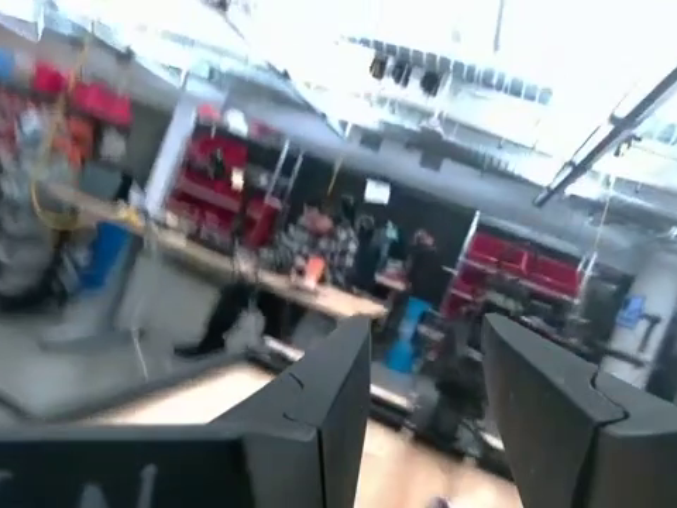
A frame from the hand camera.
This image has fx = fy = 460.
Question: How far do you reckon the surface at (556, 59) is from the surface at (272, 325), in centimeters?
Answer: 286.8cm

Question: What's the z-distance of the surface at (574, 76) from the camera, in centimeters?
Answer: 339.4cm

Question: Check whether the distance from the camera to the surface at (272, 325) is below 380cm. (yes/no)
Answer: yes

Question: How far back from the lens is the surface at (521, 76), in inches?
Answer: 142.5in

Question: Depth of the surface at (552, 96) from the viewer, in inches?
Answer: 144.2in

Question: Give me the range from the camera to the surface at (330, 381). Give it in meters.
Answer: 0.072m

